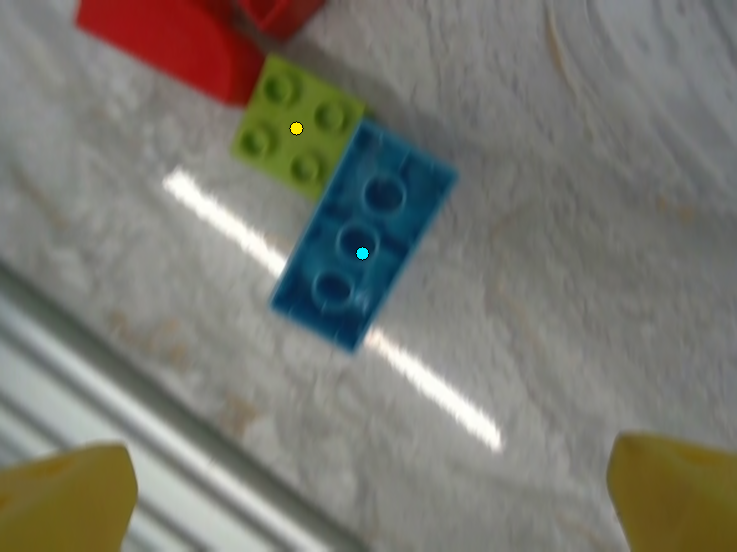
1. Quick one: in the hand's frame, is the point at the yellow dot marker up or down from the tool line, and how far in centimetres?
5.1 centimetres up
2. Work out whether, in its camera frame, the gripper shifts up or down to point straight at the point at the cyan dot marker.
Up
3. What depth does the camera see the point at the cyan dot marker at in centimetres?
Approx. 14.4 centimetres
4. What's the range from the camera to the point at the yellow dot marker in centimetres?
Approx. 13.9 centimetres
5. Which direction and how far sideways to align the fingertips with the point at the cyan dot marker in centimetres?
0.2 centimetres left
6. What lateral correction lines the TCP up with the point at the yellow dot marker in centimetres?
2.1 centimetres left
